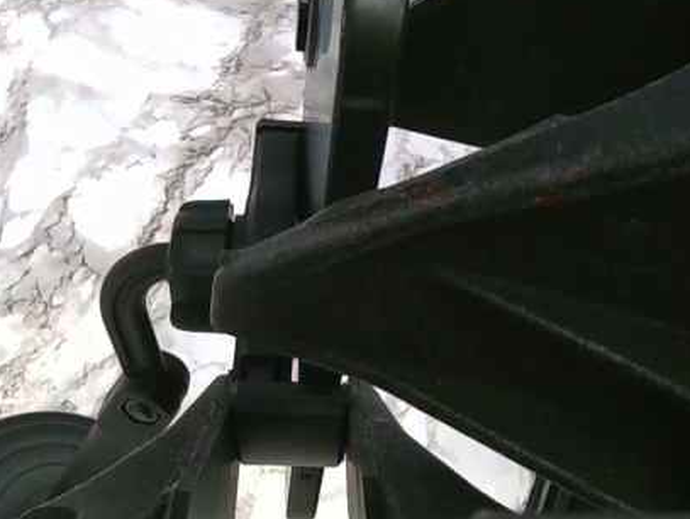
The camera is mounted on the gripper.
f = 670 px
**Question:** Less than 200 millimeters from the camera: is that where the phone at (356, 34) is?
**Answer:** Yes

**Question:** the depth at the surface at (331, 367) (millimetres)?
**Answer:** 104 millimeters

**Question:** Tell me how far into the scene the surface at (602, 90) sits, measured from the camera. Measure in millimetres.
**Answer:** 150 millimeters

